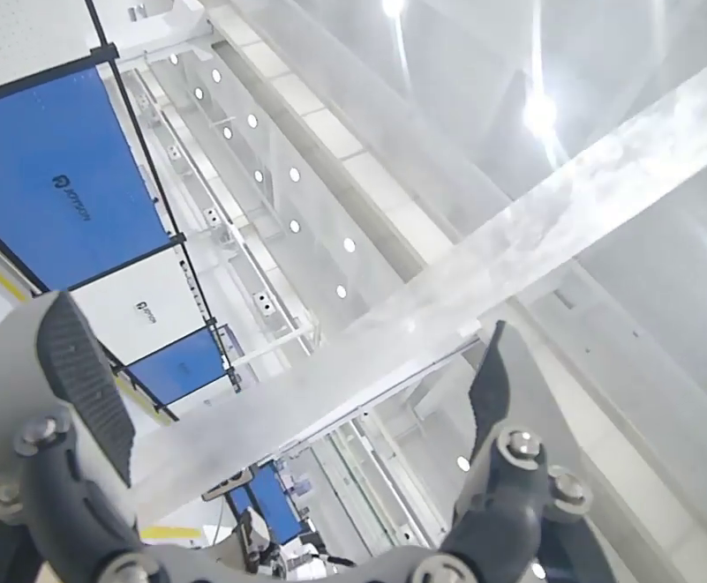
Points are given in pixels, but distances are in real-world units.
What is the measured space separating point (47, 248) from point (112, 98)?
105.0 cm

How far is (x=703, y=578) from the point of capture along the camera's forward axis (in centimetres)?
367.6

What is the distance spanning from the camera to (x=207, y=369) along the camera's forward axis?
439.6cm

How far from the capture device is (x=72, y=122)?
6.287 ft

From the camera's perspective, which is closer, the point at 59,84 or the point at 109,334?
the point at 59,84

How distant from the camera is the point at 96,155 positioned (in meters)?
2.095

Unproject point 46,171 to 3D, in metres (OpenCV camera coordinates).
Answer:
(-1.627, -0.650, 2.023)

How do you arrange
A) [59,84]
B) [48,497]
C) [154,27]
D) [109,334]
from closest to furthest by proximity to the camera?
[48,497] → [59,84] → [109,334] → [154,27]

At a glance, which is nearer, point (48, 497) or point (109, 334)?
point (48, 497)

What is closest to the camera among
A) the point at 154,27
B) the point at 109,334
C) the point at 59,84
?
the point at 59,84

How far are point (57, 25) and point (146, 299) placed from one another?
1979 millimetres

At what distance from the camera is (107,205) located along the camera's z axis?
2.352 meters

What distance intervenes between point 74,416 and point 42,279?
124.13 inches

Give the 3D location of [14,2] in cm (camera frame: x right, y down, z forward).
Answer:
(-136.1, -118.6, 148.8)

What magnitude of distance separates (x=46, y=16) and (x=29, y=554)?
229.4cm

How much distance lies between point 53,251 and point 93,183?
0.590m

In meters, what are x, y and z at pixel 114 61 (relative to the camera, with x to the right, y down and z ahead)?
(-1.095, -1.073, 1.805)

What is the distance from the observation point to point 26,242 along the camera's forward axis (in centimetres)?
225.3

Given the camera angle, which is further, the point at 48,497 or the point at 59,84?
the point at 59,84

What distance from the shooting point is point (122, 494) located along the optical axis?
7.8 cm

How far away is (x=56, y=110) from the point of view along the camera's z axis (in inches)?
72.57

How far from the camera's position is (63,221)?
2294mm
